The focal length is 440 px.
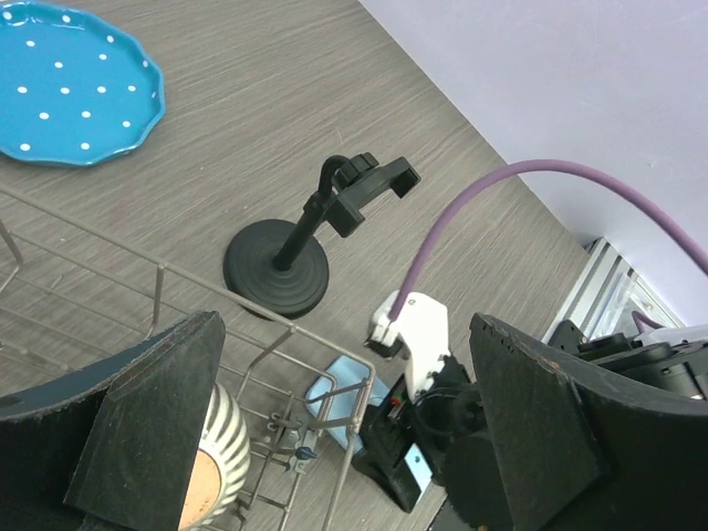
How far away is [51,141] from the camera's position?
41.0 cm

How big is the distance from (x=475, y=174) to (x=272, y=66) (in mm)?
331

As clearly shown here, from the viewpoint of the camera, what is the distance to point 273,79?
57.0 cm

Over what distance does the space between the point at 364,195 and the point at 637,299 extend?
63.7 centimetres

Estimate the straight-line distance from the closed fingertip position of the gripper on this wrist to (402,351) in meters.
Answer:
0.18

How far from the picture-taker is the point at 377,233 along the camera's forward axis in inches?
21.30

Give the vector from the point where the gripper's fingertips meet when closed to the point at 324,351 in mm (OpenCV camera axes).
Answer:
(-28, 69, 303)

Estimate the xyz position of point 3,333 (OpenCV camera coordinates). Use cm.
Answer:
(-28.3, 5.3, 34.5)

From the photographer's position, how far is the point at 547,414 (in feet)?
0.30

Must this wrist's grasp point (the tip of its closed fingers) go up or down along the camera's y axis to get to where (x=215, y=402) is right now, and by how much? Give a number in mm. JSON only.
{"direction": "down", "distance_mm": 65}

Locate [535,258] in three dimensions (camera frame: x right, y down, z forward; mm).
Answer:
(270, -14, 646)

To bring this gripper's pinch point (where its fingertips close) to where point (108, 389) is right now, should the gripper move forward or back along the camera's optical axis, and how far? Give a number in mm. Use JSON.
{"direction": "back", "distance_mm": 69}

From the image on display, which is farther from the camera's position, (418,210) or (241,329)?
(418,210)

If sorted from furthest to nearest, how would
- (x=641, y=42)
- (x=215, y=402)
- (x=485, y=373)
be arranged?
(x=641, y=42)
(x=215, y=402)
(x=485, y=373)

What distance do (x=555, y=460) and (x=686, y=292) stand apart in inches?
31.32

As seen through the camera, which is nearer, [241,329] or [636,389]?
[636,389]

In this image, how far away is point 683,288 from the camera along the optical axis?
2.310ft

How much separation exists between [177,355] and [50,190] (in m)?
0.39

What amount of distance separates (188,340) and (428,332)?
8.89 inches

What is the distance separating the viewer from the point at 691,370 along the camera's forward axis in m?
0.23

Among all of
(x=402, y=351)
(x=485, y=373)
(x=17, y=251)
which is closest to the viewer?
(x=485, y=373)

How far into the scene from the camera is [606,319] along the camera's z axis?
25.87 inches

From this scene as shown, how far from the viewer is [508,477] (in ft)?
0.38

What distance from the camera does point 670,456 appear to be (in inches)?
2.25

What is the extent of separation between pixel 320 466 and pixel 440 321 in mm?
191

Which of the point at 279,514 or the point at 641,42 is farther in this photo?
the point at 641,42

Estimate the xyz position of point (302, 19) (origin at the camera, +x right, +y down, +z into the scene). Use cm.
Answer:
(-7.8, -36.8, 63.7)
